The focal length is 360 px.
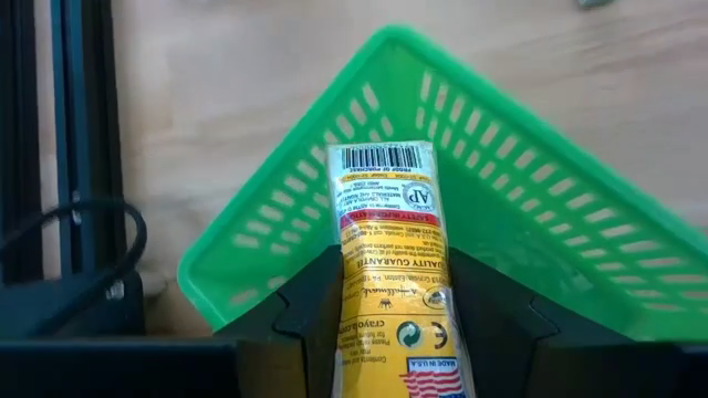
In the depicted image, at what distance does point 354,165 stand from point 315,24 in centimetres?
11.4

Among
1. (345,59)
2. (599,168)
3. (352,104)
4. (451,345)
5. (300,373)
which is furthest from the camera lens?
(345,59)

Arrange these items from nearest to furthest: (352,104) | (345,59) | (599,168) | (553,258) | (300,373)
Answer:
(300,373), (599,168), (352,104), (553,258), (345,59)

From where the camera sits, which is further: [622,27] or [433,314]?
[622,27]

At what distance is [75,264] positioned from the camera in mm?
188

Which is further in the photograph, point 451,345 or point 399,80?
point 399,80

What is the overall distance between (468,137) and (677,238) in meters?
0.07

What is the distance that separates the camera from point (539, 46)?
0.17 meters

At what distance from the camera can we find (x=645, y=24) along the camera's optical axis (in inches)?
6.38

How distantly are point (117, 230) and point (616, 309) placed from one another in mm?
243

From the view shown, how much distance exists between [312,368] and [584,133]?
16.0cm

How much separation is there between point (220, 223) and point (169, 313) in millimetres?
98

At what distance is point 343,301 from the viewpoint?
9.0cm

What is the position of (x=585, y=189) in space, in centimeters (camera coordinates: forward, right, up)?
(11.1, 7.2, 0.4)

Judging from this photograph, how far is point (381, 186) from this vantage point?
10.2cm

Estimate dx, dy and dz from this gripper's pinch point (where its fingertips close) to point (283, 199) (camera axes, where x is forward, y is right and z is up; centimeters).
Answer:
(2.3, -3.7, 2.0)

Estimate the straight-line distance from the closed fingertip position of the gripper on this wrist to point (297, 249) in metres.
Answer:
0.06

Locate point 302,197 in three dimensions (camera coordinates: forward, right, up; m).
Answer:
(0.140, -0.021, 0.002)

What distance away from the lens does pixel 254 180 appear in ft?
0.39

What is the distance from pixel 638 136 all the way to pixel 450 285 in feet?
0.43

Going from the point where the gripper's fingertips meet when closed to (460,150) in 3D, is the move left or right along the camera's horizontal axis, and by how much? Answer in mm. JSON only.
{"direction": "right", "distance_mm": 31}

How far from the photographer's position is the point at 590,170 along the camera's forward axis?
0.10 metres

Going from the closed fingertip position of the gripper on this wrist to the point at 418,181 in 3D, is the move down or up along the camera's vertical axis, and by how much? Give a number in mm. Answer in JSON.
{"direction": "up", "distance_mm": 25}

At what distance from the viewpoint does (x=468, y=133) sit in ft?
0.43

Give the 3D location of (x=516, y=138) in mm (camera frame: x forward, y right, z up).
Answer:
(117, 52, 21)

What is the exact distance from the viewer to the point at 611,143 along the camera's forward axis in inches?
6.28

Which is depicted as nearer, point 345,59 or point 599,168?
point 599,168
